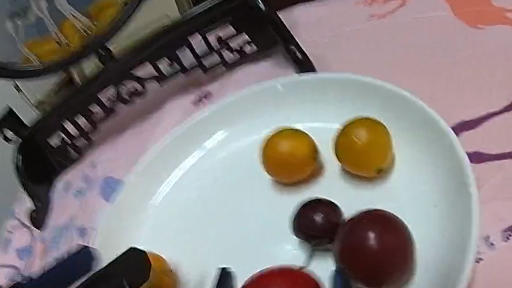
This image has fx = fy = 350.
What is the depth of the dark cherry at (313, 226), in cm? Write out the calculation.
Real size ≈ 2.6 cm
Opposite edges: (306, 242), (328, 199)
Size in the image = √((328 − 306)² + (242 − 199)²) = 48 px
Distance = focal length × real size / size in the image = 350 × 2.6 / 48 = 19.0 cm
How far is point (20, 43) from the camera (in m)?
0.29
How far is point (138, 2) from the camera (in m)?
0.32
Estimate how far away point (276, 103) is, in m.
0.28
